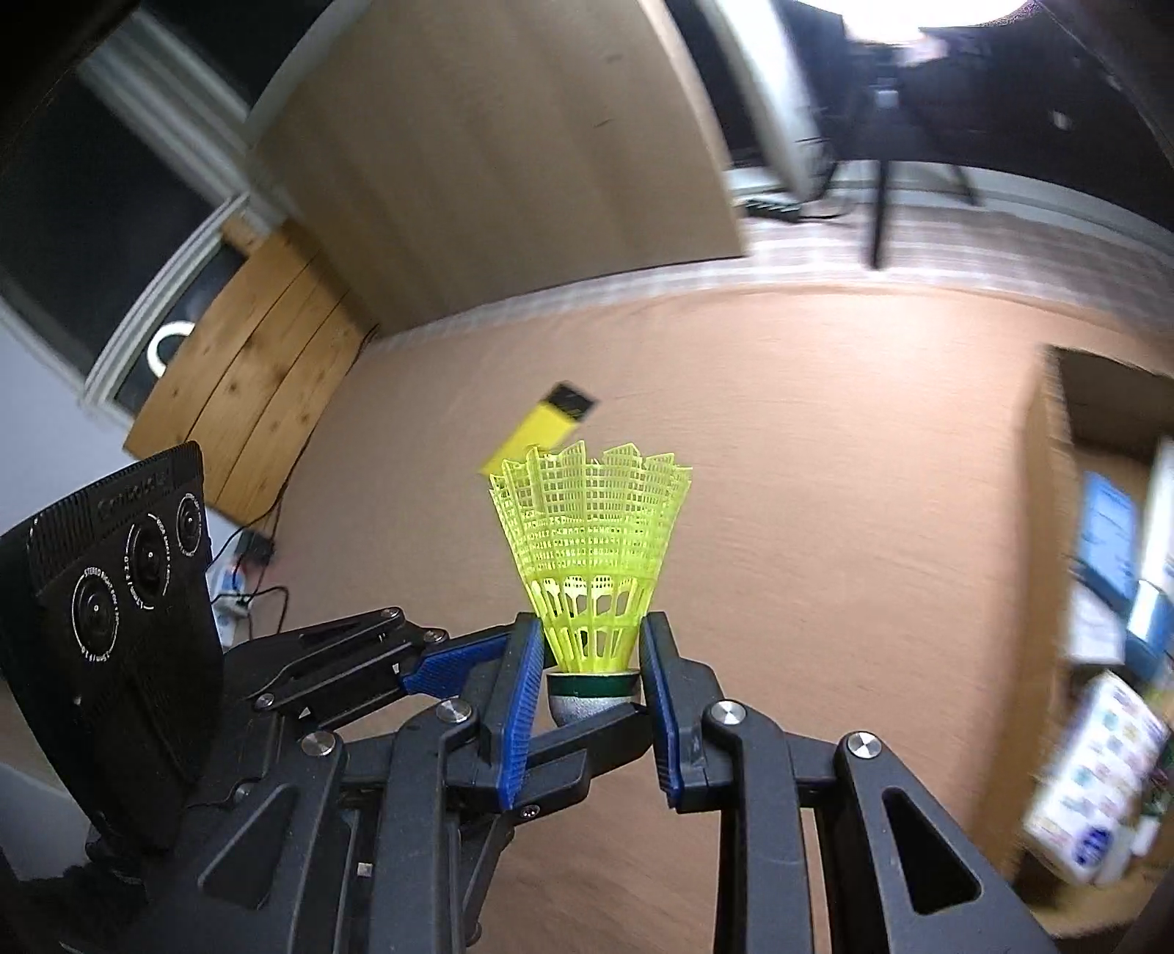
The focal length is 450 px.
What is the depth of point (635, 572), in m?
0.119
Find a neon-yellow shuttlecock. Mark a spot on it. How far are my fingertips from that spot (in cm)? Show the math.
Where the fingertips would meet: pixel (592, 633), depth ≈ 12.9 cm
Neon-yellow shuttlecock: pixel (588, 528), depth ≈ 12.1 cm
Forward = object depth − fingertip depth = 12.1 − 12.9 = -0.8 cm
Right of the fingertips ≈ -0.1 cm
Down from the fingertips ≈ -3.1 cm
Total distance = √(forward² + right² + down²) = √((-0.8)² + (-0.1)² + (-3.1)²) = 3.2 cm
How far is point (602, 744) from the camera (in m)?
0.094
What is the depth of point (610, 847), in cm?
18.7
